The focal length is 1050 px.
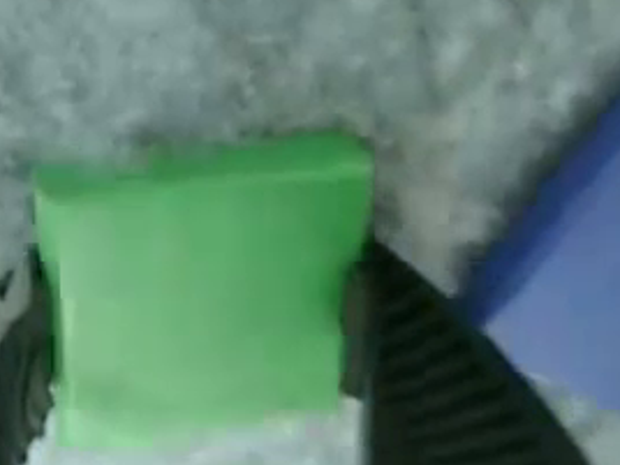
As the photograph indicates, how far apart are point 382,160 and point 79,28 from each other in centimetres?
4.1

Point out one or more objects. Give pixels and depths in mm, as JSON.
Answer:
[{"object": "green square", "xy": [197, 234], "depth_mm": 117}]

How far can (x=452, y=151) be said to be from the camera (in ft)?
0.43

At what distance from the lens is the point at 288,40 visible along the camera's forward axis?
118mm

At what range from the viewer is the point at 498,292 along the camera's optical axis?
13.4 centimetres

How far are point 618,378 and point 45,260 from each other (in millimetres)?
74

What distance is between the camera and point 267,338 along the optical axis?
0.409ft

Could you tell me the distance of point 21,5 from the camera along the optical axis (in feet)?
0.36

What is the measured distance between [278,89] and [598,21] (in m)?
0.04

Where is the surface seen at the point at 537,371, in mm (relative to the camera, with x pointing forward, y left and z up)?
(139, -28, -17)

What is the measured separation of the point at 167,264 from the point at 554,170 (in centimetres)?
5.0

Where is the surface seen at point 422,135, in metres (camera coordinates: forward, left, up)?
(0.129, -0.013, 0.012)

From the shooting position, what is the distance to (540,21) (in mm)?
122

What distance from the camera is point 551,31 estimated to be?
0.12m

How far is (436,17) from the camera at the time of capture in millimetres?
120
